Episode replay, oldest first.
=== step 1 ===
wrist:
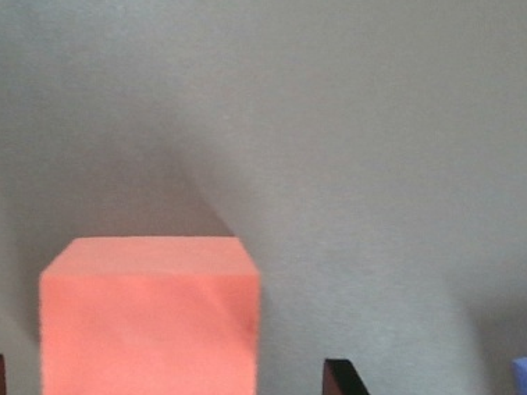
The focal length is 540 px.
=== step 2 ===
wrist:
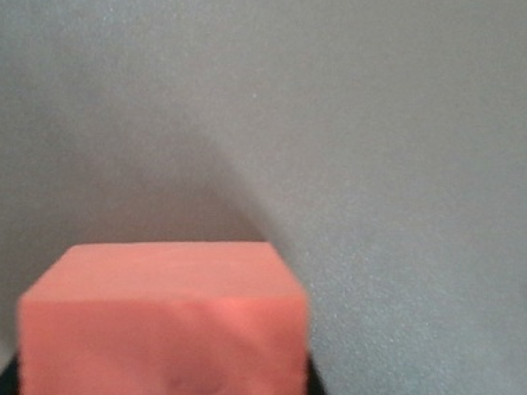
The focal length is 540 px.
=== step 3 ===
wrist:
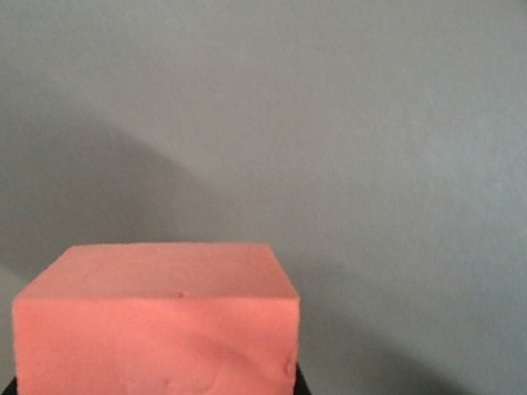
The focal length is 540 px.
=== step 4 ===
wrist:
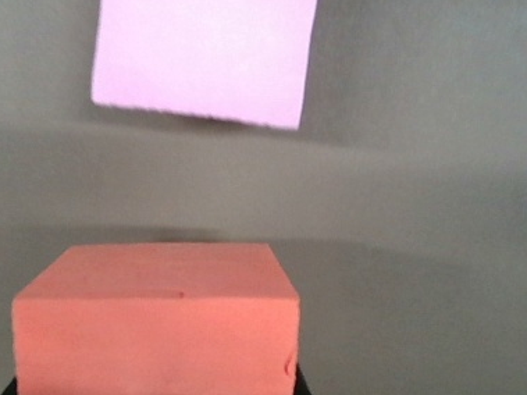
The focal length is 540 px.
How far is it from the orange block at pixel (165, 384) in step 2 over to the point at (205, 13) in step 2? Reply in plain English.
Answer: Straight-line distance, the orange block at pixel (165, 384) in step 2 to the point at (205, 13) in step 2: 10.9 cm.
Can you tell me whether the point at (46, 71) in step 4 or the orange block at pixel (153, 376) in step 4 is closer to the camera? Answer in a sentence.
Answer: Between the point at (46, 71) in step 4 and the orange block at pixel (153, 376) in step 4, the one more in the foreground is the orange block at pixel (153, 376) in step 4.
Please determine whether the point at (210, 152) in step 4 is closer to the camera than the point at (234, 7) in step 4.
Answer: no
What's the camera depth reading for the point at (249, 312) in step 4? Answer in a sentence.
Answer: The point at (249, 312) in step 4 has a depth from the camera of 11.4 cm.
